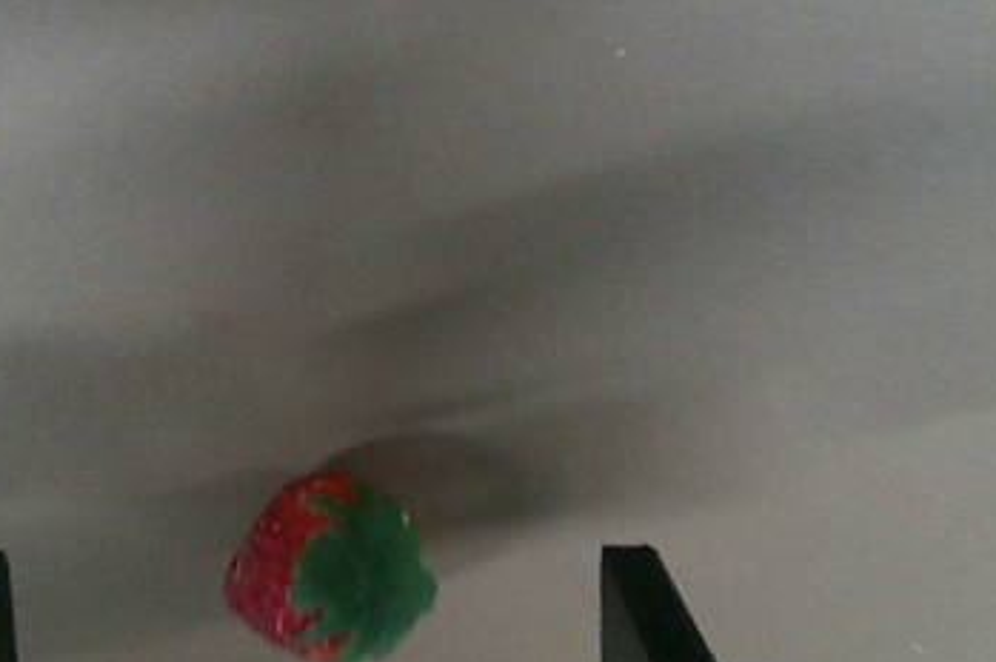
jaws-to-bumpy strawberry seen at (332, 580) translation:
0.1 in right, 0.4 in down, 0.8 in forward.
